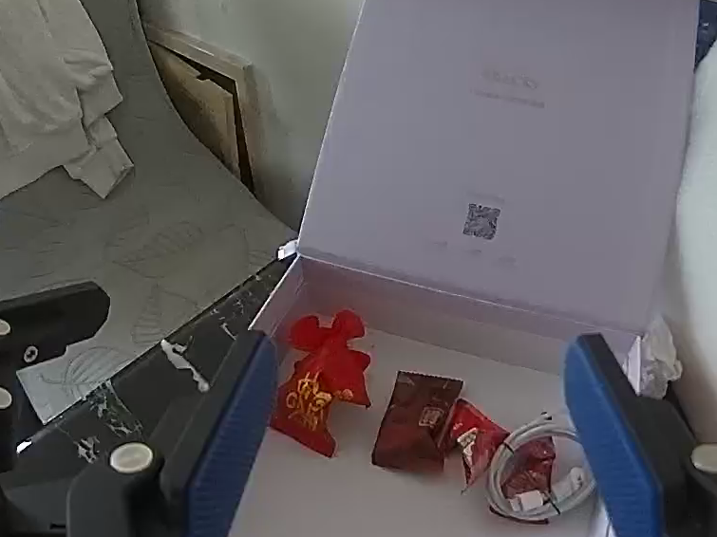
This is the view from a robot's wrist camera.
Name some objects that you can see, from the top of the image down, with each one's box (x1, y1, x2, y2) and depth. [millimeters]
1. red snack packet: [288, 310, 371, 408], 328 mm
2. red snack packet: [270, 362, 336, 457], 309 mm
3. dark red packet: [372, 371, 463, 472], 312 mm
4. red snack packet: [448, 398, 509, 488], 303 mm
5. coiled white cable: [486, 417, 595, 522], 281 mm
6. red snack packet: [492, 436, 556, 520], 290 mm

